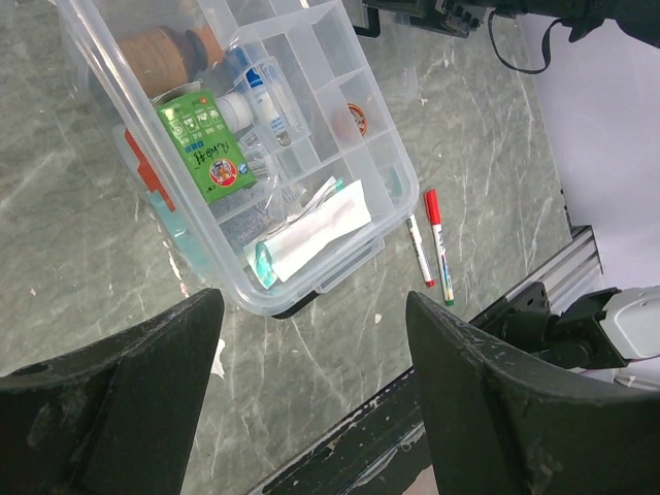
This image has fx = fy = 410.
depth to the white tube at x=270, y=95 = 24 cm
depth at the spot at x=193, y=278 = 33 cm
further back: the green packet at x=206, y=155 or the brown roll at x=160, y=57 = The brown roll
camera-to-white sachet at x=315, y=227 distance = 25 cm
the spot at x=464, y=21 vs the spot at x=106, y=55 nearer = The spot at x=106, y=55
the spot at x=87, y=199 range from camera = 29 cm
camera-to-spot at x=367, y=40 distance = 44 cm
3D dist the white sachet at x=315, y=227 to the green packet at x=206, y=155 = 8 cm
